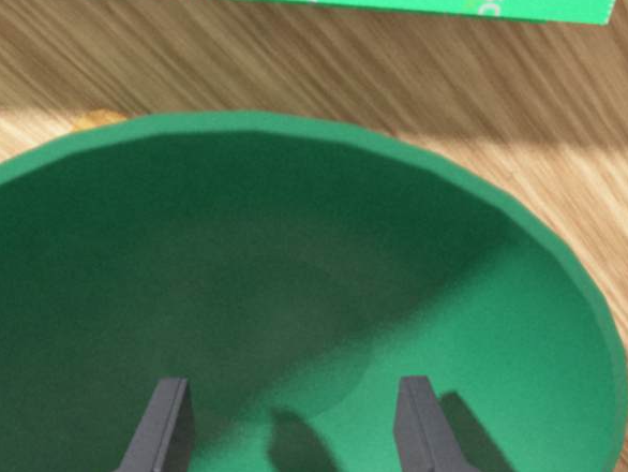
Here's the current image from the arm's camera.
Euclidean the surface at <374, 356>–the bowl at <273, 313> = 4 cm
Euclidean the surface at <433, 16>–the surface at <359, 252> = 7 cm
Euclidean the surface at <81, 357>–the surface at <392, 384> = 11 cm
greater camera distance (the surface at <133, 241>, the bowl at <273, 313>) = the bowl at <273, 313>
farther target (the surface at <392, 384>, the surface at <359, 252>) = the surface at <392, 384>
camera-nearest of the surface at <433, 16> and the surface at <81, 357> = the surface at <433, 16>
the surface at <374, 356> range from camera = 16 cm
